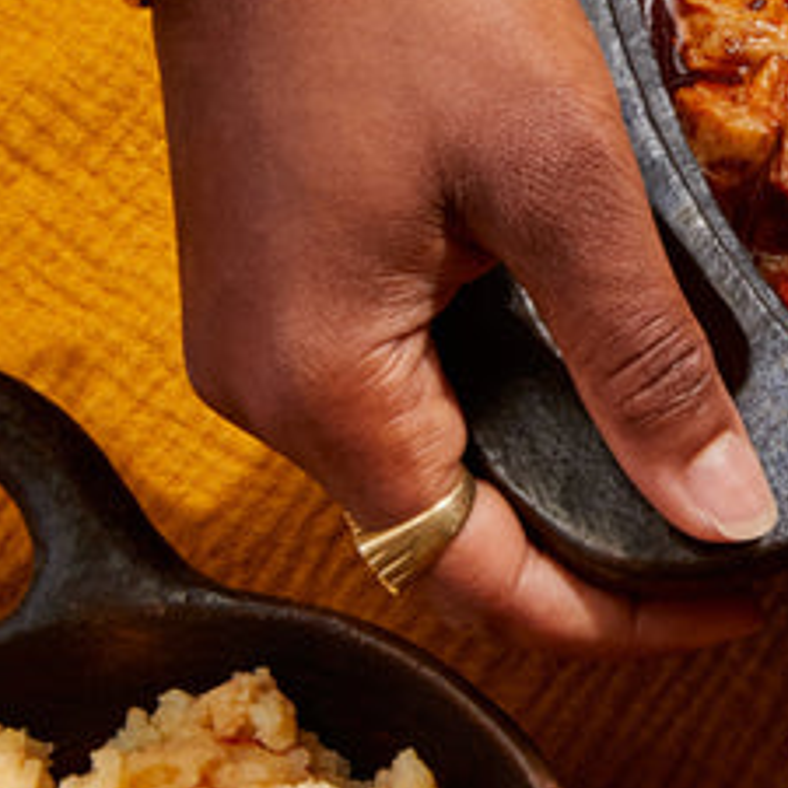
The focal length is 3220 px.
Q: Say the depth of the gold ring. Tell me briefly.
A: 48.0 cm, roughly.
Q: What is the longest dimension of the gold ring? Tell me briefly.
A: About 1.9 cm, I think.
